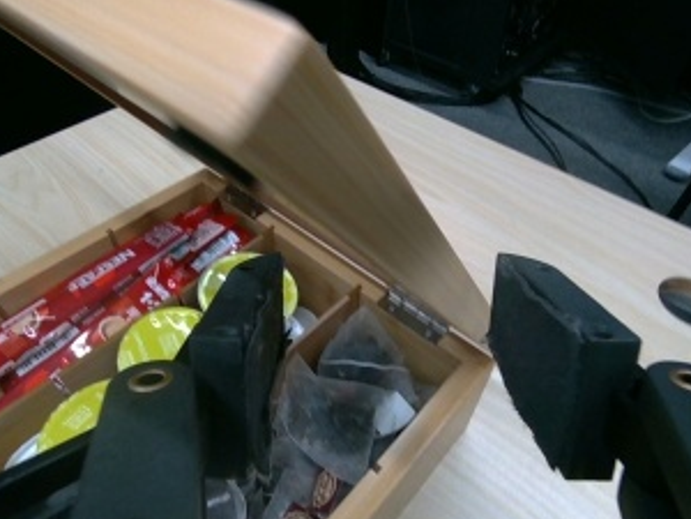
Operator: The spot at pixel [388, 432] is how far from the camera? Round it.
Robot: 23 cm
Operator: What's the distance from my viewpoint to the spot at pixel [526, 54]? Round it.
Robot: 180 cm
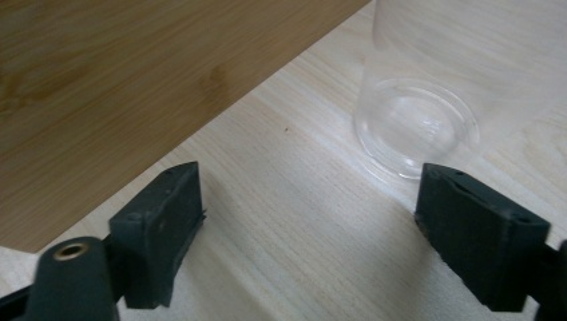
Operator: The spot at pixel [153, 72] is how far from the camera? Round it.
Robot: 9 cm
Operator: What's the distance from my viewpoint to the spot at pixel [195, 175]? Round it.
Robot: 9 cm
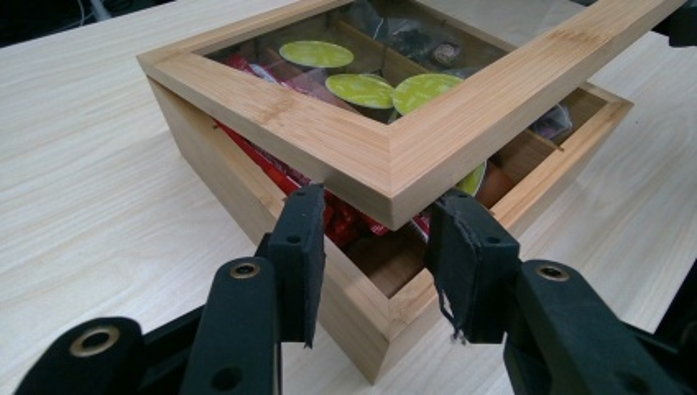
Operator: The spot at pixel [222, 204] is how far from the camera? Round it.
Robot: 26 cm
Operator: What's the distance from my viewpoint to the spot at pixel [541, 213]? Round it.
Robot: 25 cm
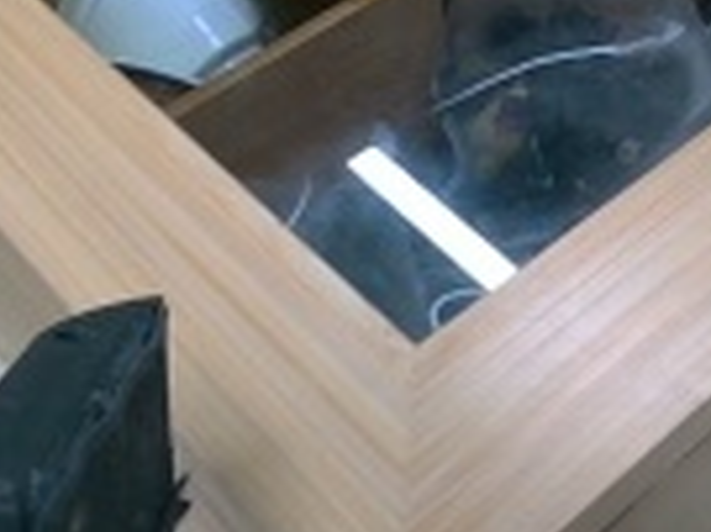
Operator: The spot at pixel [634, 487] is how far from the camera? Round it.
Robot: 11 cm
Operator: What's the distance from my viewpoint to the spot at pixel [418, 71]? Round it.
Robot: 18 cm
